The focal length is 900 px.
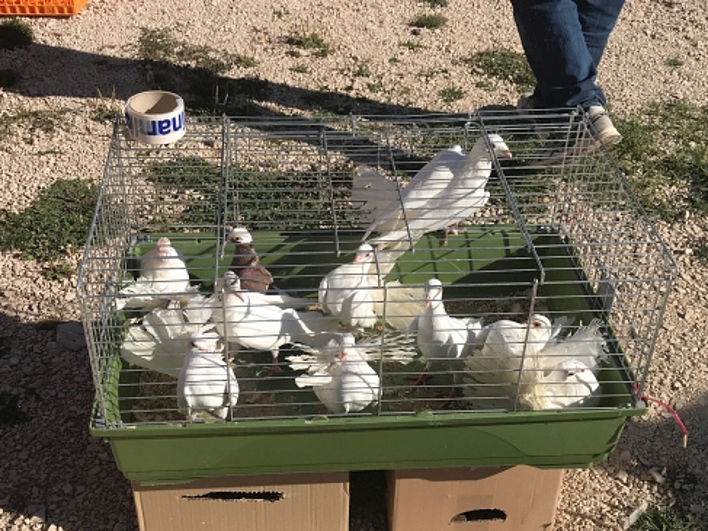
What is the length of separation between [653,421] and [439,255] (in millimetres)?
1184

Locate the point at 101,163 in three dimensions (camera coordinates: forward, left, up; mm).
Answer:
(5642, 1604, 645)

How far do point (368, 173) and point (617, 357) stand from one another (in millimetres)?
1443

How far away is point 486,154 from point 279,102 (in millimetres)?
2810

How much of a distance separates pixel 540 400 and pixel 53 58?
5.15 metres

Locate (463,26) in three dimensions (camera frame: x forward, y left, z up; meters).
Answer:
(7.69, -0.92, 2.01)

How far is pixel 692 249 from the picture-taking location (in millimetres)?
5172

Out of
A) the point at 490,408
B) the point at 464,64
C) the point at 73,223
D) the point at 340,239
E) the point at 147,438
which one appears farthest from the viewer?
the point at 464,64

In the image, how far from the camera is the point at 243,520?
3246 mm

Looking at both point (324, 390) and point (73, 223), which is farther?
point (73, 223)

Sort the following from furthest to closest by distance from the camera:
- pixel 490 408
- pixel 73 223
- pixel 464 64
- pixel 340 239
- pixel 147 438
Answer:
pixel 464 64, pixel 73 223, pixel 340 239, pixel 490 408, pixel 147 438

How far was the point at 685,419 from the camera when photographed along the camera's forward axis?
4.03m

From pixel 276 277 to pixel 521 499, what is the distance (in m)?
1.40

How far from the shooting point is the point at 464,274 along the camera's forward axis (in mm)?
4027

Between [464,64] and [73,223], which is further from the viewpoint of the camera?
[464,64]

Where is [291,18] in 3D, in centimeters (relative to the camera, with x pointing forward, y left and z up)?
(773, 54, 212)

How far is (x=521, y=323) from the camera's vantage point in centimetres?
355

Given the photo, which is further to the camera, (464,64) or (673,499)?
(464,64)

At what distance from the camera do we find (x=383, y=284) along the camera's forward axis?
330 cm

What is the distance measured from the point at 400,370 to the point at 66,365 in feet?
5.19

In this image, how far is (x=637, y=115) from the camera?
6488 millimetres

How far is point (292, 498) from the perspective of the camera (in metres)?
3.20

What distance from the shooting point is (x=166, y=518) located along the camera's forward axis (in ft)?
10.5
